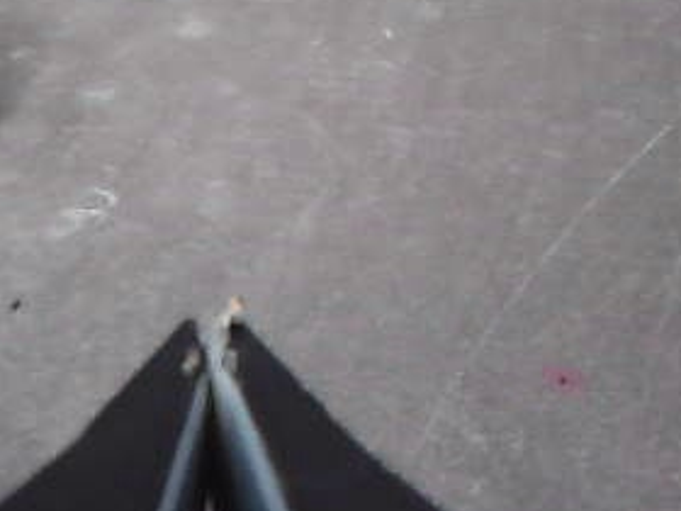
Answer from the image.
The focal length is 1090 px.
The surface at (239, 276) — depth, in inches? 13.2in
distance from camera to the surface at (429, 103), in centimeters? 41.2cm
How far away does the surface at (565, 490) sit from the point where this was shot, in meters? 0.274m
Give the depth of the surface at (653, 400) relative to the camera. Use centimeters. 29.6cm
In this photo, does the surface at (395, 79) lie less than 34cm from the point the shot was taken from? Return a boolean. false
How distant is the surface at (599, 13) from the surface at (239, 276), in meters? 0.217m
